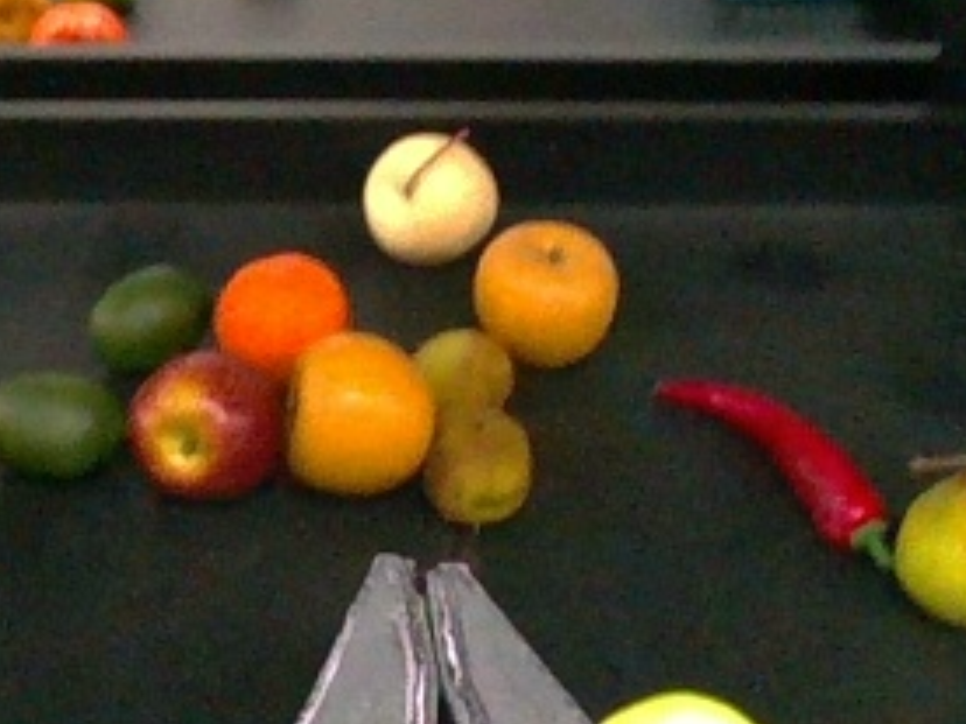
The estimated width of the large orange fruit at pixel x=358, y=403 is 8 cm.
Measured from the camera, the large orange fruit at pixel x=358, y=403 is 71 cm away.
